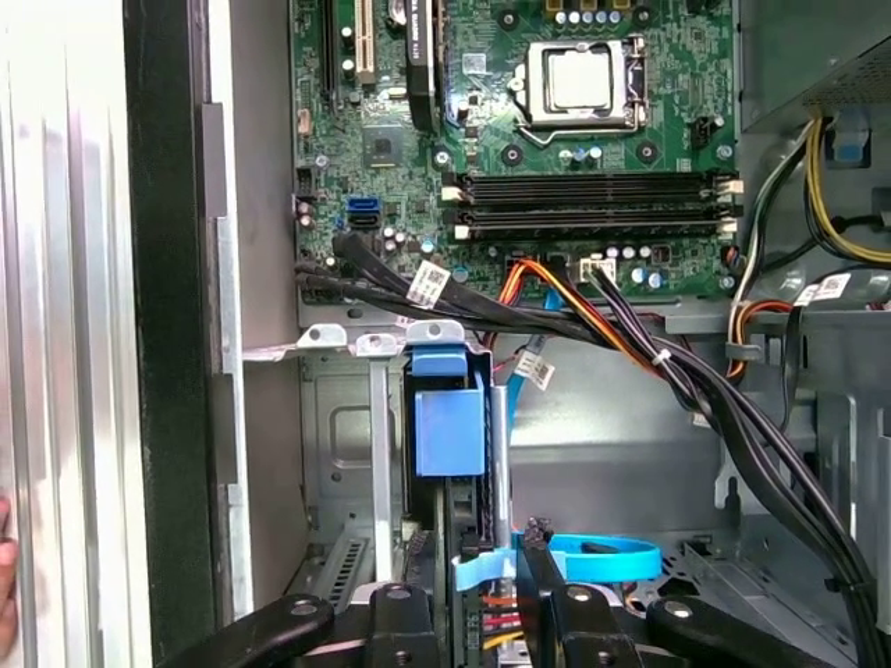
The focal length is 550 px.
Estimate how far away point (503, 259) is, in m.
0.30
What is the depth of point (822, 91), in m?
0.26
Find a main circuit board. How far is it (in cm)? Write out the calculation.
Location: (518, 66)
Endpoints: (294, 148), (734, 148)
Span in pixels = 734 − 294 = 440 px
Actual span ≈ 24.5 cm
Depth = focal length × actual span ÷ span in pixels = 550 × 24.5 ÷ 440 = 30.6 cm
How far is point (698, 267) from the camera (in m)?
0.31
